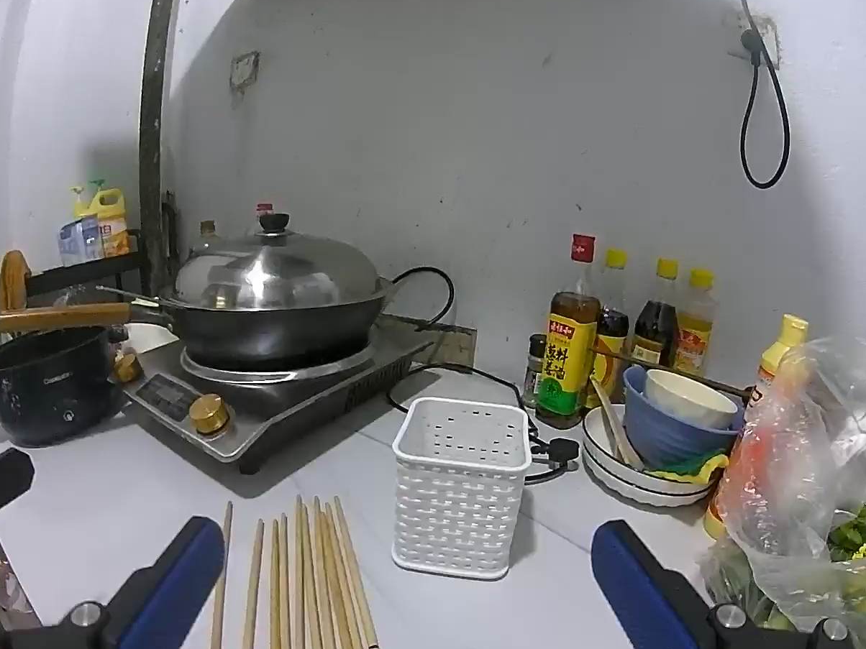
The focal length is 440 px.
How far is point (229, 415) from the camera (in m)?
0.435
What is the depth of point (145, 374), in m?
0.533
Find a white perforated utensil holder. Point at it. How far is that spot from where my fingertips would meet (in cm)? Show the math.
Where the fingertips would meet: at (407, 512), depth ≈ 12.9 cm
White perforated utensil holder: at (462, 437), depth ≈ 39.9 cm
Ahead = object depth - fingertip depth = 39.9 - 12.9 = 27.0 cm
Right of the fingertips ≈ 5.2 cm
Down from the fingertips ≈ 0.6 cm
Straight-line distance = √(ahead² + right² + down²) = √(27.0² + 5.2² + 0.6²) = 27.5 cm
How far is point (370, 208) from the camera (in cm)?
76.4
